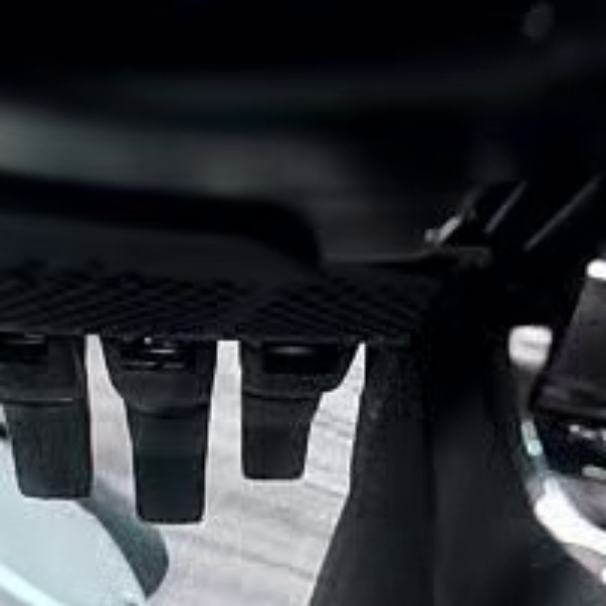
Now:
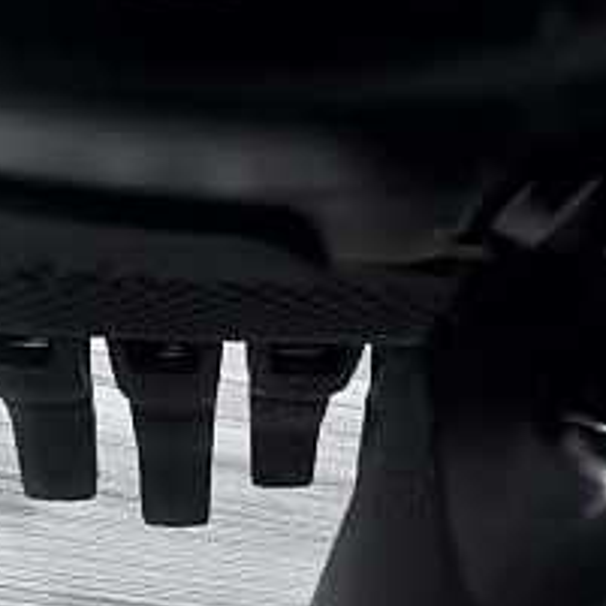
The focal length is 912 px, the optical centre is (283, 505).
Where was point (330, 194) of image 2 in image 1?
on the gripper
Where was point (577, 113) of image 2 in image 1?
on the gripper
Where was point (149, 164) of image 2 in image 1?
on the gripper
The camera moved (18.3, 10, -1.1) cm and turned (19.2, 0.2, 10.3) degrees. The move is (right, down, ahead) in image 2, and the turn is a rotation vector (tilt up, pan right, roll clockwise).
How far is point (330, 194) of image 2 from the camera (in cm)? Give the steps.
Same point in image 1: it moves with the camera, so can't triangulate
Depth by eye ≈ 5.7 cm
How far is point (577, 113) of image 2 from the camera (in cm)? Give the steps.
Same point in image 1: it moves with the camera, so can't triangulate
Depth by eye ≈ 5.2 cm
